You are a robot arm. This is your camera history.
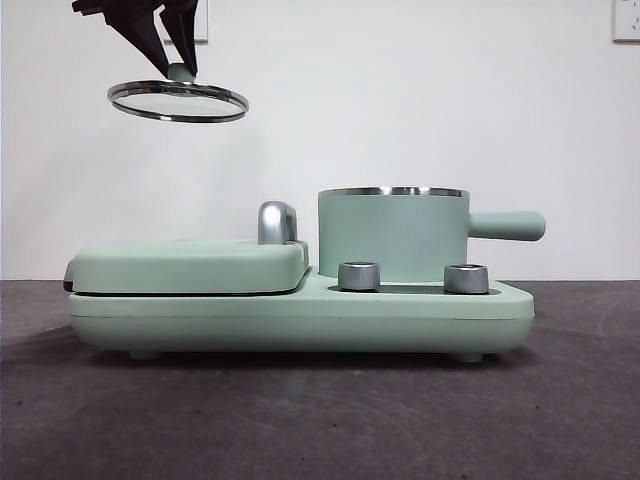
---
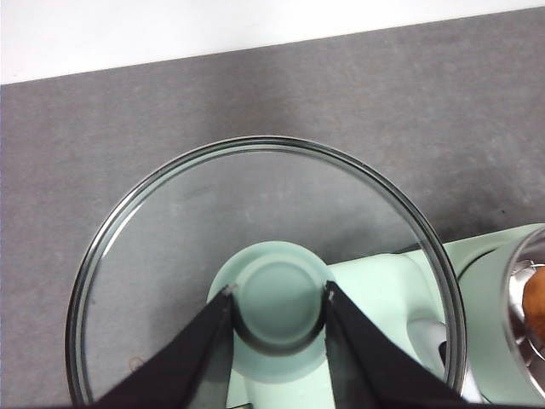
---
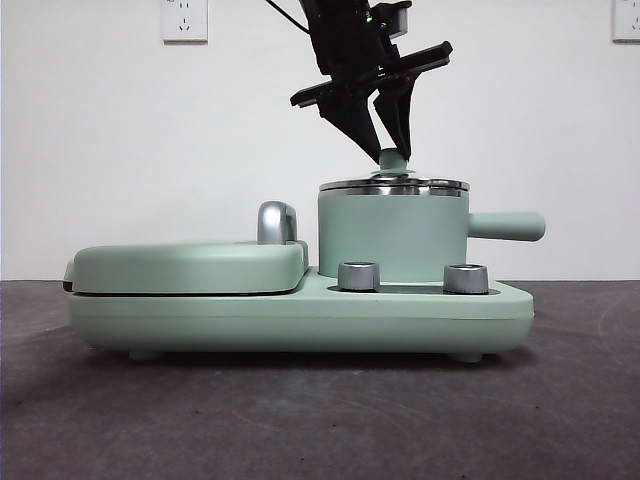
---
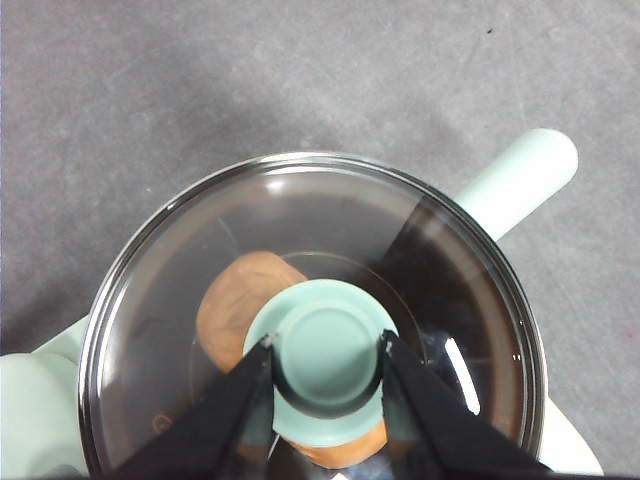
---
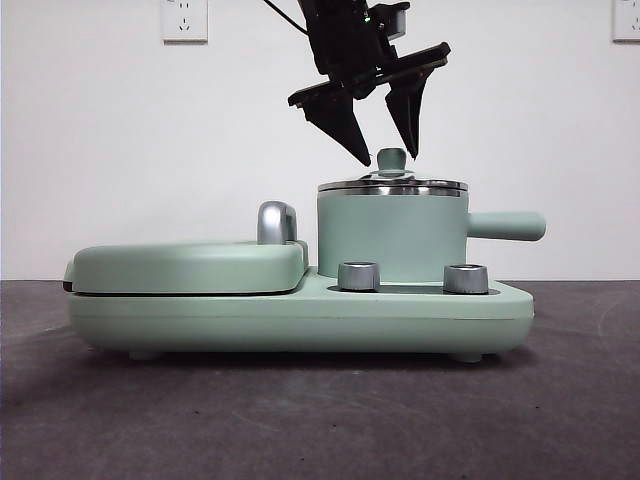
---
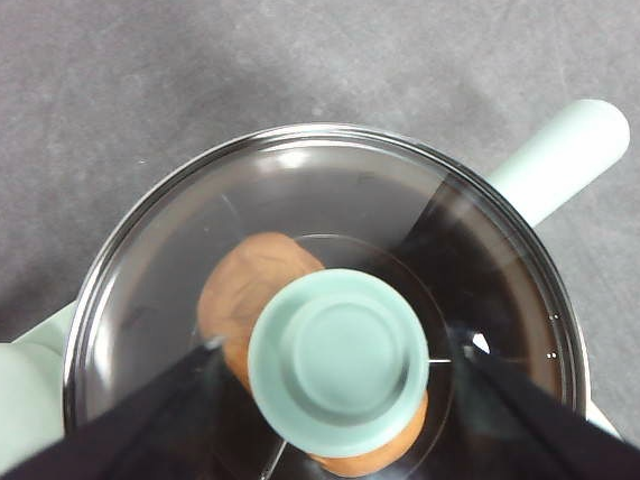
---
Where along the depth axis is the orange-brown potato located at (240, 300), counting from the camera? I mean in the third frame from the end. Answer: 0.180 m.
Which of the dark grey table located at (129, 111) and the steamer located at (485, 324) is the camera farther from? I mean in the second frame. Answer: The dark grey table.
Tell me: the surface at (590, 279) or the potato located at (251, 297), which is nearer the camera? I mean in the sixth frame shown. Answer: The potato located at (251, 297).
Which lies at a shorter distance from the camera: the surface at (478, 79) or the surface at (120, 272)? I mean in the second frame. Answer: The surface at (120, 272).
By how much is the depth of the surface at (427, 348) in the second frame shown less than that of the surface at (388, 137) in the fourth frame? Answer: 0.060 m.
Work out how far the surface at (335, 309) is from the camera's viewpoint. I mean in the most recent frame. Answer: 0.120 m.
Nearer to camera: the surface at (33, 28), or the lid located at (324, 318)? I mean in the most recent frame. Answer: The lid located at (324, 318).
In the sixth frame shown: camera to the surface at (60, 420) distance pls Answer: 0.157 m.
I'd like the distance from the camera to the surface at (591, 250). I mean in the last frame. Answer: 0.320 m.
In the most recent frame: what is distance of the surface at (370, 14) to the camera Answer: 0.358 m.
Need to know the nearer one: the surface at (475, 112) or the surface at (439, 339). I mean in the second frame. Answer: The surface at (439, 339).
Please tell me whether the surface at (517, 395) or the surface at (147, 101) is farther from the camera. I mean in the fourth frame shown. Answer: The surface at (147, 101).
